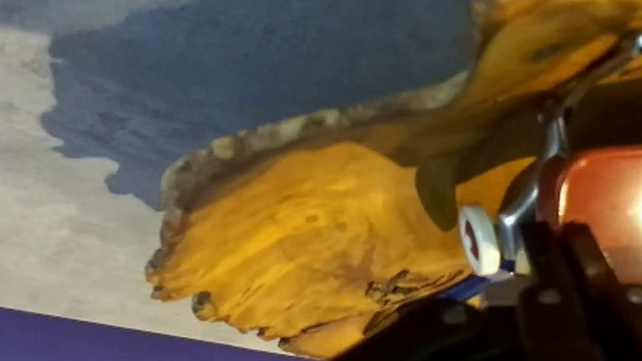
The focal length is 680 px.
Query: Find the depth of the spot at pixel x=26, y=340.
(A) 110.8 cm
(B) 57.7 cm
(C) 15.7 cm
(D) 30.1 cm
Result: D
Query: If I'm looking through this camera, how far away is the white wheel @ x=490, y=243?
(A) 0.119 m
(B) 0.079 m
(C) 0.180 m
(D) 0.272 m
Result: C
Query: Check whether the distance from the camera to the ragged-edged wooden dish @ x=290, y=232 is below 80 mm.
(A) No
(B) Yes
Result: A
